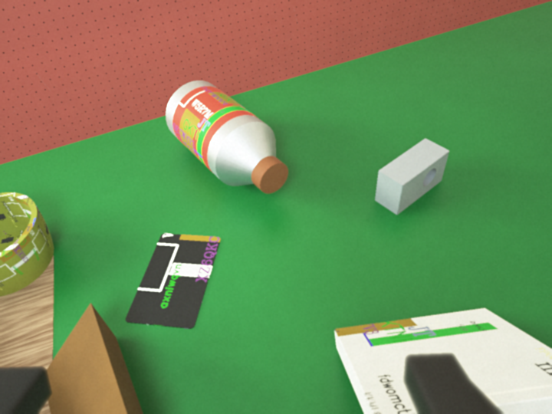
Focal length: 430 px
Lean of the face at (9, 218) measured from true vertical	9 degrees
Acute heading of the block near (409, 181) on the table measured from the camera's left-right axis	39 degrees
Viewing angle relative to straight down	44 degrees
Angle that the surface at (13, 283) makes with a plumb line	11 degrees
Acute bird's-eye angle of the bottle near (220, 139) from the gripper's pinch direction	55 degrees
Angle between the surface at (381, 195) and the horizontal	90 degrees
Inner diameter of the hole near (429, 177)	1.8 cm
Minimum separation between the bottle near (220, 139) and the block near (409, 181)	7.6 cm
